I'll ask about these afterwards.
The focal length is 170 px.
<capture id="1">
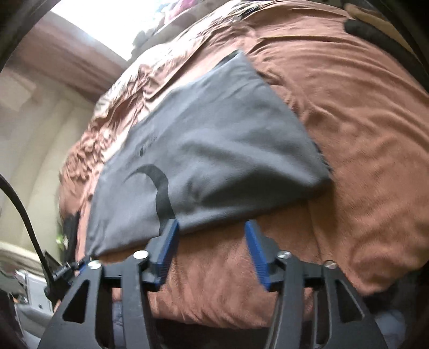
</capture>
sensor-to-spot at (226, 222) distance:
153 millimeters
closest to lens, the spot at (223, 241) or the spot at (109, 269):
the spot at (109, 269)
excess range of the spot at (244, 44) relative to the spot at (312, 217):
153 millimeters
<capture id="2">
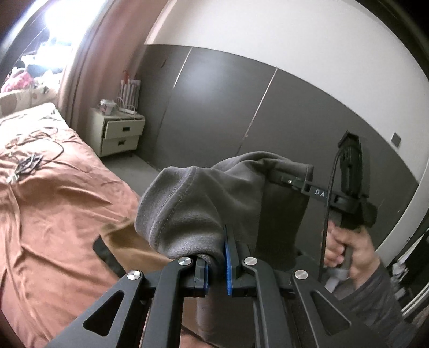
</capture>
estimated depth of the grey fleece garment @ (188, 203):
106 millimeters
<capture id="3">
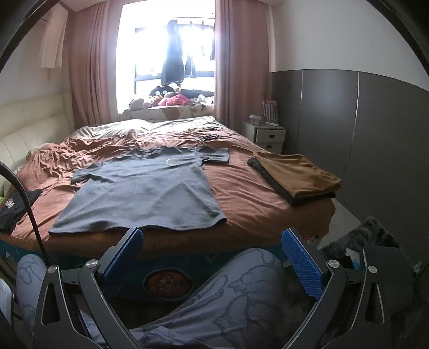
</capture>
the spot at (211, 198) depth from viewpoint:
448 millimeters
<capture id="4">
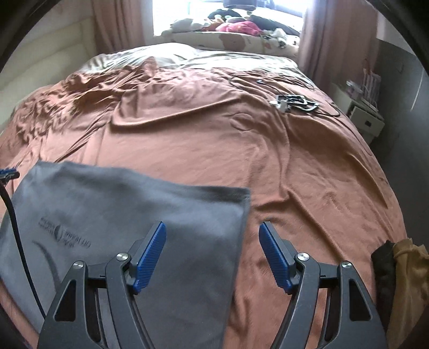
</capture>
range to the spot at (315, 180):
230 millimeters
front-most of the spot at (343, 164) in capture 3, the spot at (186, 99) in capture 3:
the spot at (343, 164) in capture 3
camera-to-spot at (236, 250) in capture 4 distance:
159 millimeters
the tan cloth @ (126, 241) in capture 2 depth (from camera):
254 millimeters
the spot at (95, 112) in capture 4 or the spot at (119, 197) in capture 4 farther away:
the spot at (95, 112) in capture 4
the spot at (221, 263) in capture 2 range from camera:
93 millimeters
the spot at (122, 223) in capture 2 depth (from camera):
273 millimeters
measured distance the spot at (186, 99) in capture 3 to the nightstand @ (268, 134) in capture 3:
1066 millimeters
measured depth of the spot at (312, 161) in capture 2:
873 millimeters
